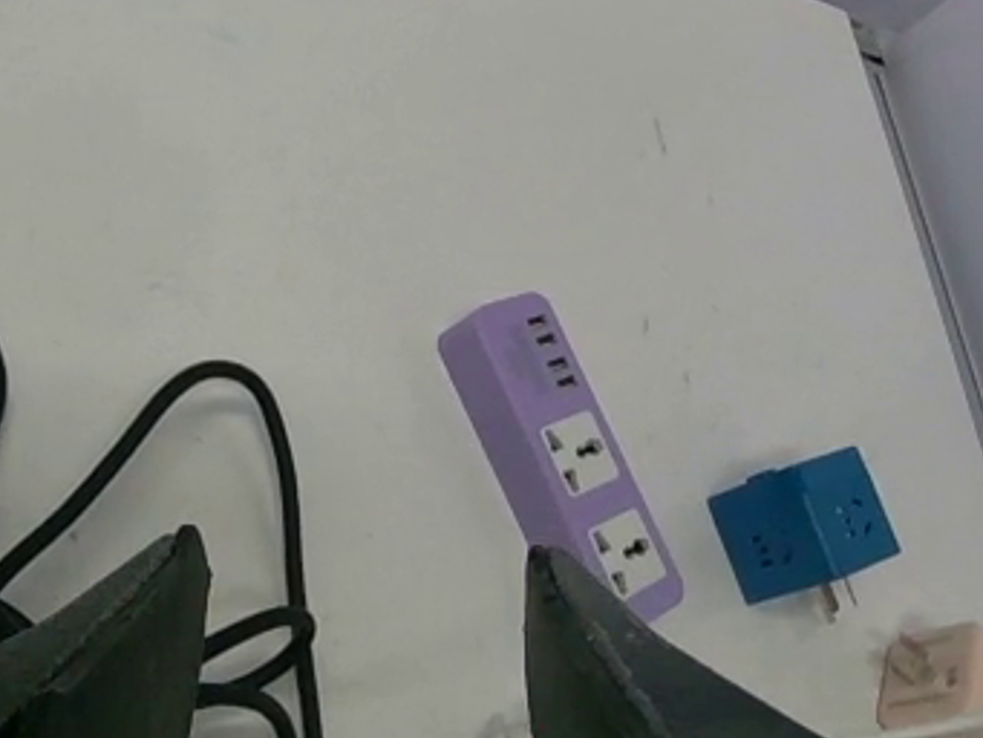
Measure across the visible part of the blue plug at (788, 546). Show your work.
Actual size ≈ 7.9 cm
Opposite edges: (733, 569), (883, 509)
Size in pixels = √((883 − 733)² + (569 − 509)²) = 162 px
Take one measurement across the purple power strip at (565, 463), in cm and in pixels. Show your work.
Actual size ≈ 5.7 cm
Opposite edges: (506, 491), (615, 440)
Size in pixels = √((615 − 506)² + (491 − 440)²) = 120 px
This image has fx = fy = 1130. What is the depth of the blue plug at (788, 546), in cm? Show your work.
Depth = focal length × actual size ÷ size in pixels = 1130 × 7.9 ÷ 162 = 55.1 cm
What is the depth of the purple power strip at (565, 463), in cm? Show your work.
Depth = focal length × actual size ÷ size in pixels = 1130 × 5.7 ÷ 120 = 53.7 cm
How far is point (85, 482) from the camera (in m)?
0.383
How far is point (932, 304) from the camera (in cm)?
77.4
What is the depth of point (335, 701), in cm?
43.8
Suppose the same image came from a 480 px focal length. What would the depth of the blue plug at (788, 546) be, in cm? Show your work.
Depth = focal length × actual size ÷ size in pixels = 480 × 7.9 ÷ 162 = 23.4 cm
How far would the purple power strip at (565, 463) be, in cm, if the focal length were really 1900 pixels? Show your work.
Depth = focal length × actual size ÷ size in pixels = 1900 × 5.7 ÷ 120 = 90.2 cm
